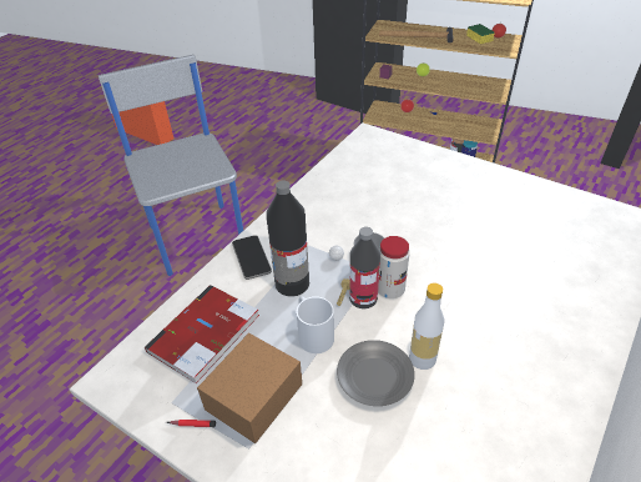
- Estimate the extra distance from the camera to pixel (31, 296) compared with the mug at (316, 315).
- 1.30 meters
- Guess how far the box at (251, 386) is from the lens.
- 1.06 meters
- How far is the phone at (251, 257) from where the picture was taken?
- 1.43 meters
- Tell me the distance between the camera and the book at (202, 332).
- 1.24 meters
